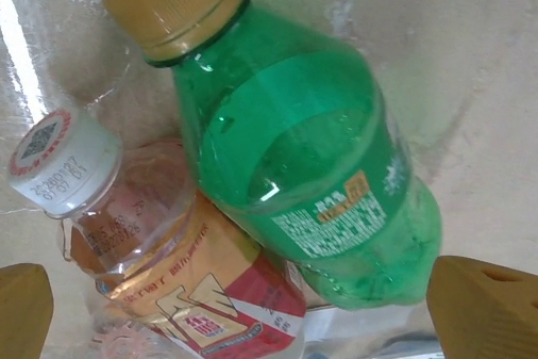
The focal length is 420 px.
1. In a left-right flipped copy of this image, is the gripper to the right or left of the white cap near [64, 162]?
left
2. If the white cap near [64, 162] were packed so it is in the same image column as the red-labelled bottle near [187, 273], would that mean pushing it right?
yes
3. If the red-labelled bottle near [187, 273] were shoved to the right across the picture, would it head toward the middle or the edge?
the middle
